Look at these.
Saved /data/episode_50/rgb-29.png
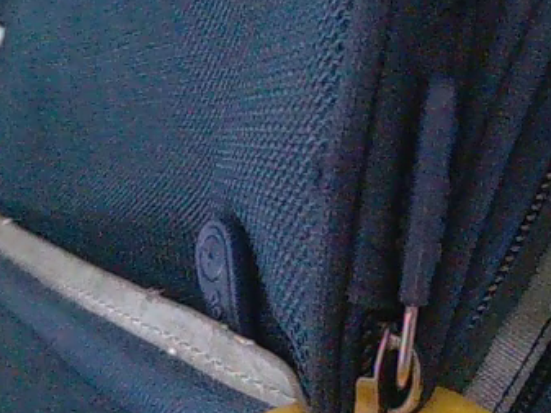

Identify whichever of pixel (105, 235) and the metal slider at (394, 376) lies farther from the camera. Pixel (105, 235).
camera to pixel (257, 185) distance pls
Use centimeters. Approx. 11.0 centimetres.
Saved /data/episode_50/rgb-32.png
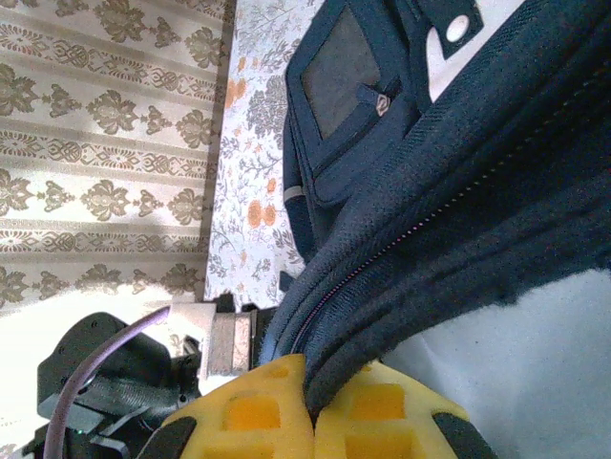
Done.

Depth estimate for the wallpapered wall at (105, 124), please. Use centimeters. Approx. 58.5 centimetres.
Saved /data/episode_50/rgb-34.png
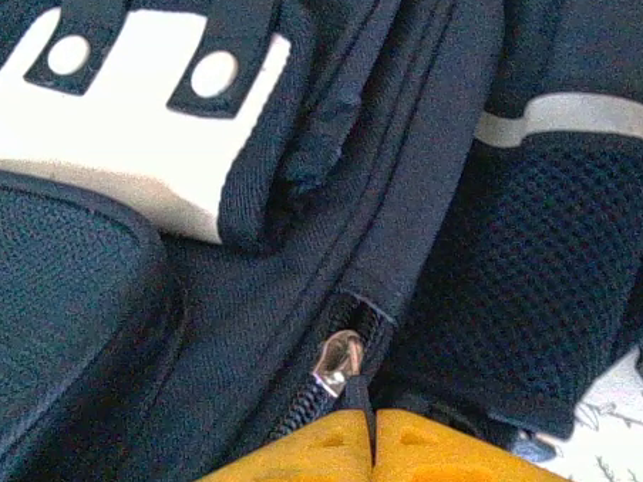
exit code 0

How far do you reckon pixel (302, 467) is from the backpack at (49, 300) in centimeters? Approx. 7.7 centimetres.
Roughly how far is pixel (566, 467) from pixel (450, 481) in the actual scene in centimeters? Approx. 14.6 centimetres.
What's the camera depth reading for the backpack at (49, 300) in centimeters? Approx. 12.4 centimetres.
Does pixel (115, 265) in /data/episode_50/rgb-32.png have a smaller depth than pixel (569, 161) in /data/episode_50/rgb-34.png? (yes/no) No.
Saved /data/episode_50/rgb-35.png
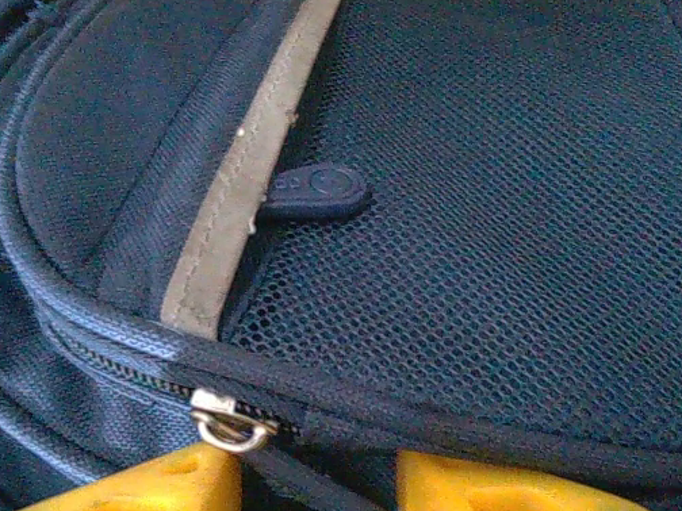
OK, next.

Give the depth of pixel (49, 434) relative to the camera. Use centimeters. Approx. 9.0 centimetres.
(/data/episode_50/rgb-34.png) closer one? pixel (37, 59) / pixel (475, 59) Pixel (475, 59).
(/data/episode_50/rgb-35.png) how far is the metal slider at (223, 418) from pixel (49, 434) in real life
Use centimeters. Approx. 3.8 centimetres.
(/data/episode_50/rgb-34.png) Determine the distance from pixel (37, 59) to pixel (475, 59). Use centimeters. Approx. 13.6 centimetres.
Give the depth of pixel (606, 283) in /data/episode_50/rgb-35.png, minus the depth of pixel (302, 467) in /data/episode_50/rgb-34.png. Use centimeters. 3.0 centimetres.
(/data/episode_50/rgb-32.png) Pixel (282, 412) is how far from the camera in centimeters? Approx. 6.4 centimetres.
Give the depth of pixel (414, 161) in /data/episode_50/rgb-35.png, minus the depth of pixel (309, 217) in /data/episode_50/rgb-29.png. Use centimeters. 2.8 centimetres.
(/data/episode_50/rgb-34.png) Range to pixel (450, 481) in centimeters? Approx. 7.1 centimetres.
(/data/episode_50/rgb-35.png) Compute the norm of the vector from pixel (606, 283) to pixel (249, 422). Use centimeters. Approx. 7.1 centimetres.
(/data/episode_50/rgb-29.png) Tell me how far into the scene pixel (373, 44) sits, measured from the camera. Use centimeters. Approx. 8.4 centimetres.
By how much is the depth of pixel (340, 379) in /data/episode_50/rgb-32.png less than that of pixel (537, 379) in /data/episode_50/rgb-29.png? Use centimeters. 6.9 centimetres.
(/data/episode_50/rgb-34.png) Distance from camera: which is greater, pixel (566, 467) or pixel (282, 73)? Pixel (566, 467).
